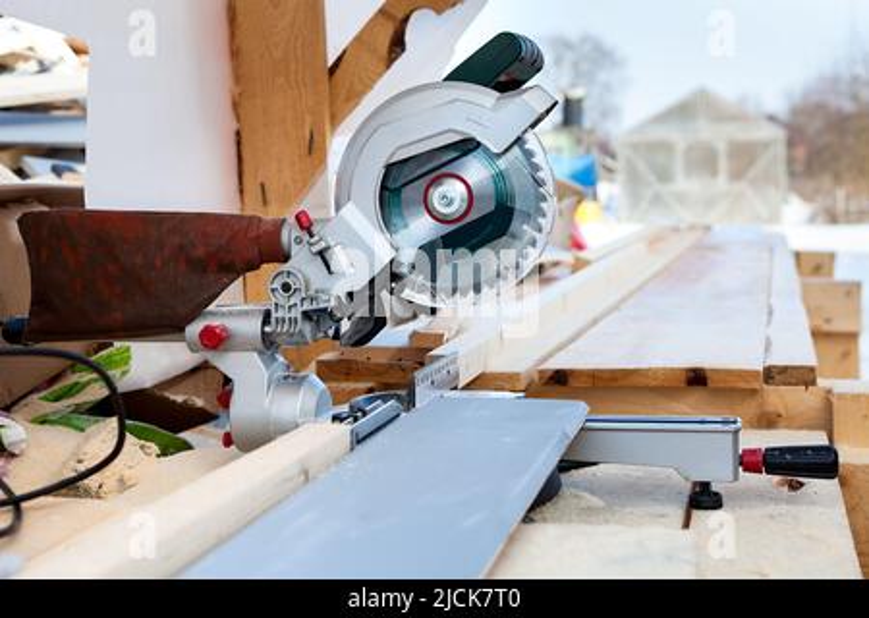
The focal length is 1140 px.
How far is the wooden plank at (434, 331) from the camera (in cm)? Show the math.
Edges: (413, 347), (456, 318)
Real size ≈ 11.6 cm
Size in pixels = sqrt((456 - 413)^2 + (347 - 318)^2) = 52 px
Distance = focal length * real size / size in pixels = 1140 * 11.6 / 52 = 254.3 cm
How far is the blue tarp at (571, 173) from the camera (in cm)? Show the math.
Edges: (551, 166), (597, 166)
Real size ≈ 35.1 cm
Size in pixels = 597 - 551 = 46 px
Distance = focal length * real size / size in pixels = 1140 * 35.1 / 46 = 869.9 cm
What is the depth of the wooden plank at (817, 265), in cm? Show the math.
Edges: (795, 263), (834, 263)
Real size ≈ 21.1 cm
Size in pixels = 834 - 795 = 39 px
Distance = focal length * real size / size in pixels = 1140 * 21.1 / 39 = 616.8 cm
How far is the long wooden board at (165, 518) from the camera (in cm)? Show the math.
Edges: (14, 577), (348, 439)
Real size ≈ 39.0 cm
Size in pixels = sqrt((348 - 14)^2 + (577 - 439)^2) = 361 px
Distance = focal length * real size / size in pixels = 1140 * 39.0 / 361 = 123.2 cm
